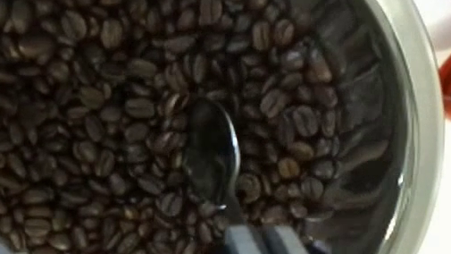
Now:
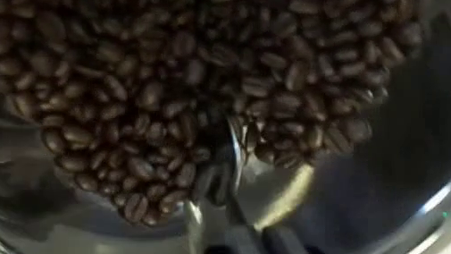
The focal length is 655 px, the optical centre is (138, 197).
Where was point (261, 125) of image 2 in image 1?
out of view
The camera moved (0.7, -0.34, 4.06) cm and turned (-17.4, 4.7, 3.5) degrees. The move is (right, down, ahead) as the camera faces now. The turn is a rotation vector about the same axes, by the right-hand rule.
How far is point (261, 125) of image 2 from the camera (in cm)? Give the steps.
Match in image 1: out of view, so can't triangulate
Depth ~ 20.5 cm
